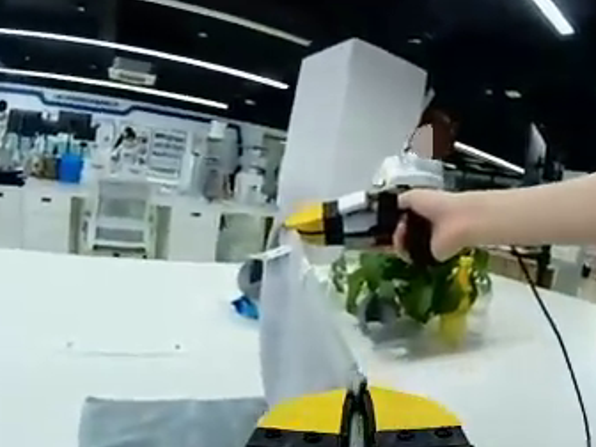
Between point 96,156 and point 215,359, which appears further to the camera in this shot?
point 96,156

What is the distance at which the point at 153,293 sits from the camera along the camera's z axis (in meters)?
0.873

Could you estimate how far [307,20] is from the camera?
3.494m

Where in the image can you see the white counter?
[13, 337]

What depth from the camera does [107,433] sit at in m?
0.355

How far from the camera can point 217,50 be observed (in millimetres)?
4607

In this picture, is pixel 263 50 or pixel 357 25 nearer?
pixel 357 25

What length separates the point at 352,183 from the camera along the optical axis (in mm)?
3607

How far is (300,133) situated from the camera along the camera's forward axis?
4.126m

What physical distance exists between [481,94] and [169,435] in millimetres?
4759

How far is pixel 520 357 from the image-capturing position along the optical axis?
724 mm

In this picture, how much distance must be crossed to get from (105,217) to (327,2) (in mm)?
2662

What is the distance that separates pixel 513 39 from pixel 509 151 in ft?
6.462

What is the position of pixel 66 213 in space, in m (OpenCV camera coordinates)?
(-1.685, -0.062, 2.331)

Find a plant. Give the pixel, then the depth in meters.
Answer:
(412,288), 0.770 meters

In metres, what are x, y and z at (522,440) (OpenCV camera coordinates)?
(0.311, 0.326, 0.409)

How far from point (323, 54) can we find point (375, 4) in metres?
1.116

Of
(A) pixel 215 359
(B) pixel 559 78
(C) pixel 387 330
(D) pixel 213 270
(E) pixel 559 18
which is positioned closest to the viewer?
(A) pixel 215 359

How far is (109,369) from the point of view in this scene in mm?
497
